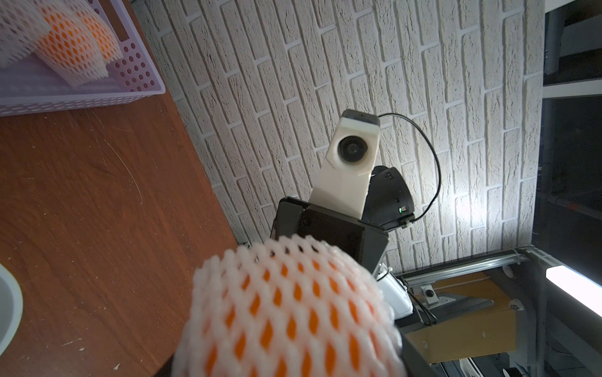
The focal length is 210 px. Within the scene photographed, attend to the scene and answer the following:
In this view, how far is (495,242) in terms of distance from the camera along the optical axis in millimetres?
694

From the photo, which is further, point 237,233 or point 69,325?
point 237,233

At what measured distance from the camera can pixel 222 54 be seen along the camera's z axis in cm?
56.2

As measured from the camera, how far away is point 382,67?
547 millimetres

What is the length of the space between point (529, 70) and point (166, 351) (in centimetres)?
98.4

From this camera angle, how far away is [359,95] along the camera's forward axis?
57.2 centimetres

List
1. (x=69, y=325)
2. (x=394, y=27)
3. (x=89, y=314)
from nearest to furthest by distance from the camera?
1. (x=69, y=325)
2. (x=89, y=314)
3. (x=394, y=27)

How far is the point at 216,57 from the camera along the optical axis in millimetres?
565

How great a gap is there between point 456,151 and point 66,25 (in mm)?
826

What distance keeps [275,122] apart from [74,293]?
513mm

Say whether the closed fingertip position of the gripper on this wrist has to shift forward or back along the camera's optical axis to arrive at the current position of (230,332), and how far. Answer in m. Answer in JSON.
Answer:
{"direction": "back", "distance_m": 0.040}

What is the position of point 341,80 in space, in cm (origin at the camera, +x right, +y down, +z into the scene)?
(12.1, -28.3, 56.2)

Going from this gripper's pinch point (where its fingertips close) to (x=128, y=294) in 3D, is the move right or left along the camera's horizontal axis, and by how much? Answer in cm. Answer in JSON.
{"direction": "left", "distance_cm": 25.9}

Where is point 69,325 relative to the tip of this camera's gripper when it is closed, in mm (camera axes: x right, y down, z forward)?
(-272, 95, 156)

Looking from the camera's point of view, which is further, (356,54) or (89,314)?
(356,54)

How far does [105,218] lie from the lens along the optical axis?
32.1 cm

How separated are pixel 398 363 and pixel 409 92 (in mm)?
647

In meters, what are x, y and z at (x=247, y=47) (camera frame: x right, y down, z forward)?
(-0.127, -0.360, 0.553)

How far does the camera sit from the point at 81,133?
1.045ft

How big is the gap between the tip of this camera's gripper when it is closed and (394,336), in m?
0.047

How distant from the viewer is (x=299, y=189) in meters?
0.679

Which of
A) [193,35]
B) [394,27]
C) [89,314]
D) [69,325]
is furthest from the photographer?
[193,35]

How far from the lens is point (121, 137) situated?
381mm

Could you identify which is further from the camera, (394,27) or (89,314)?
(394,27)

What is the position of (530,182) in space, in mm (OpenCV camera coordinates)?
(688, -34, 620)

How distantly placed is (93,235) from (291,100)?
19.60 inches

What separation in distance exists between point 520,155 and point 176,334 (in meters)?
0.945
